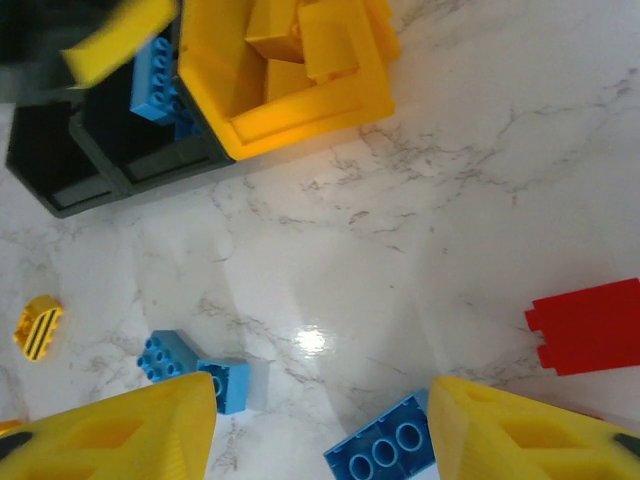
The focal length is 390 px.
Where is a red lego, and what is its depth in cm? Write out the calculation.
Pixel: (590, 324)
Opposite edges: (581, 290), (592, 371)
Apparent span = √((592 - 581)² + (371 - 290)²) = 82 px
Actual span ≈ 3.2 cm
Distance from the camera = focal length × actual span / apparent span = 390 × 3.2 / 82 = 15.2 cm
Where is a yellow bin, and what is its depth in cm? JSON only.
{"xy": [301, 112], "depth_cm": 24.1}
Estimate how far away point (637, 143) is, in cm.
18.4
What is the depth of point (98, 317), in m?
0.381
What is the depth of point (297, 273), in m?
0.270
